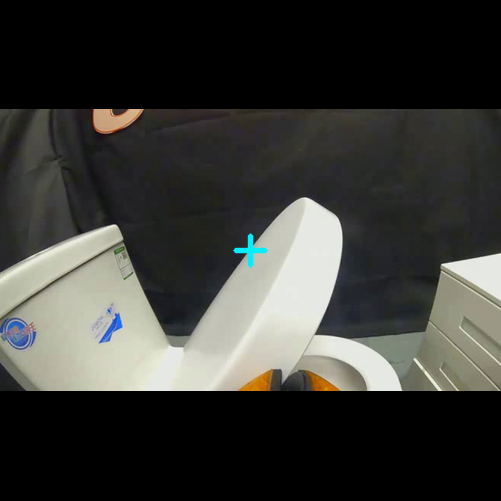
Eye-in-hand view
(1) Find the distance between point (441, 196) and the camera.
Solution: Estimated at 33.9 inches.
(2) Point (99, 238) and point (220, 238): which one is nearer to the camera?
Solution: Point (99, 238).
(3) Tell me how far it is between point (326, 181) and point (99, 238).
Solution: 33.3 inches
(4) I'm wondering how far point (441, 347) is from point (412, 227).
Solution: 30.5 inches or so.
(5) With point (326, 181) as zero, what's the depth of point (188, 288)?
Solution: Point (188, 288) is farther by 10.2 inches.
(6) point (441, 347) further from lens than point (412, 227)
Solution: No
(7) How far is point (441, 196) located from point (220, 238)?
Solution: About 41.3 inches, straight-line.
